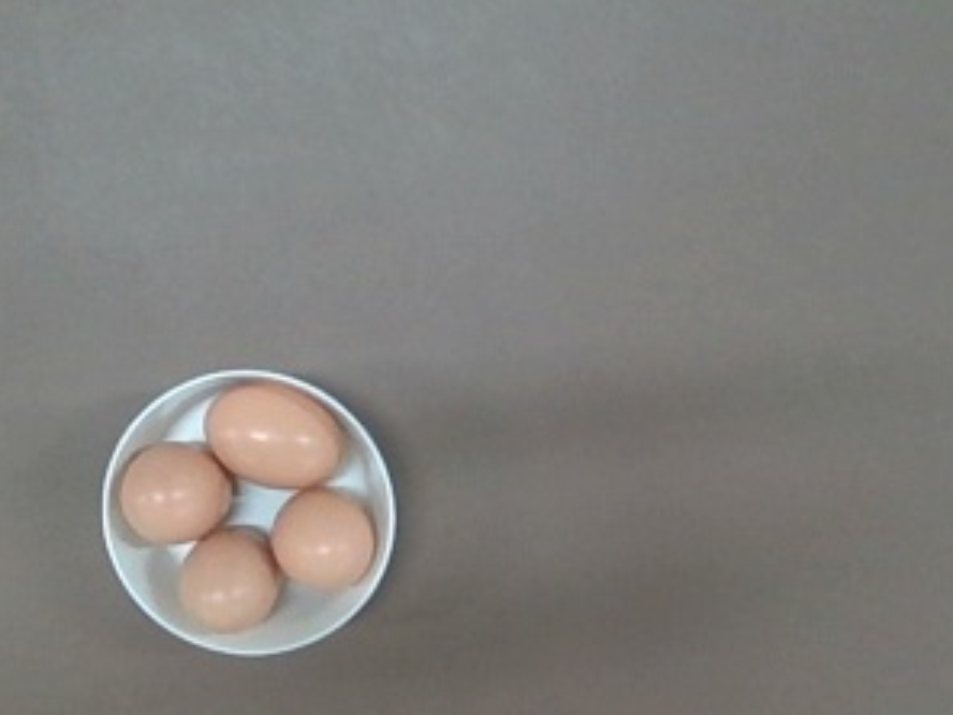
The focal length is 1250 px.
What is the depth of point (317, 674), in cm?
57.3
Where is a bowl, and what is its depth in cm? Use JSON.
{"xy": [310, 613], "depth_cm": 52.7}
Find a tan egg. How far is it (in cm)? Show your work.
Position in the image: (275, 436)
Edge pixels: (207, 434), (342, 434)
Span in the image = 342 - 207 = 135 px
Actual span ≈ 5.5 cm
Distance = focal length · actual span / span in the image = 1250 · 5.5 / 135 = 50.9 cm
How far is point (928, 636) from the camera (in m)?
0.570
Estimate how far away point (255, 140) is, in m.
0.514
